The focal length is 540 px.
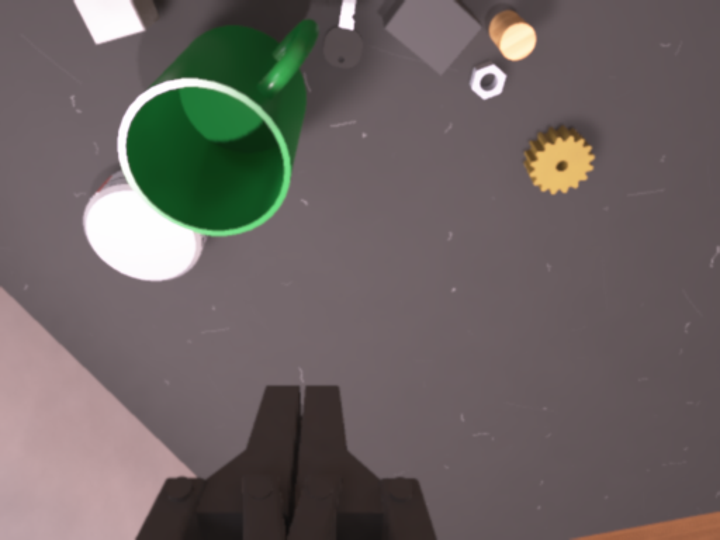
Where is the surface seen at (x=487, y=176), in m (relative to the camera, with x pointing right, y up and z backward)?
(0.096, 0.070, -0.407)

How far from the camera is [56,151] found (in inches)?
15.55

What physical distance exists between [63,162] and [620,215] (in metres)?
0.427

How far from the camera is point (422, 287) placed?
0.471 metres

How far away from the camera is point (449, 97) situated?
37.1 cm

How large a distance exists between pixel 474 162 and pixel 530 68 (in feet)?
0.242

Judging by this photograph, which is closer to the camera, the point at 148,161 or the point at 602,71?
the point at 148,161

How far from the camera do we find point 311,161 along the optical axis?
1.311ft

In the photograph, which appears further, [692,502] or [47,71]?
[692,502]

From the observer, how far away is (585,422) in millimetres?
582

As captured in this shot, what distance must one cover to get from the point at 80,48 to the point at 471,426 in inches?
19.48

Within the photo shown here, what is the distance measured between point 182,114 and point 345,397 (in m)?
0.321

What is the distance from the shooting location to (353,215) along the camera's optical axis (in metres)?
0.428

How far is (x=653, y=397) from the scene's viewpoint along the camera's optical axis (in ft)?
1.829

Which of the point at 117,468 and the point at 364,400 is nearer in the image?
the point at 364,400

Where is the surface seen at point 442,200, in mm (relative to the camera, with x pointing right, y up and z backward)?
(64, 54, -419)

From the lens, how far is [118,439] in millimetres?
751
